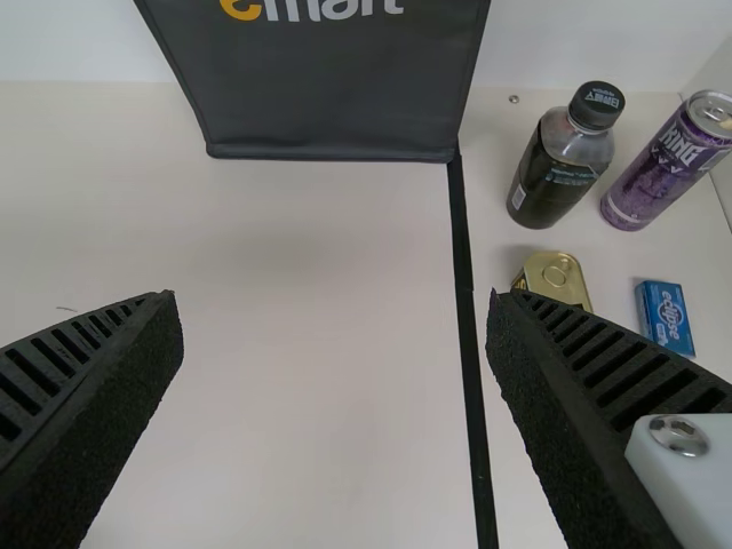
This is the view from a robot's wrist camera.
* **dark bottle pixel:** (562, 156)
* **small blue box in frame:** Yes.
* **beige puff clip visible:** No.
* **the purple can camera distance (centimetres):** 40.4
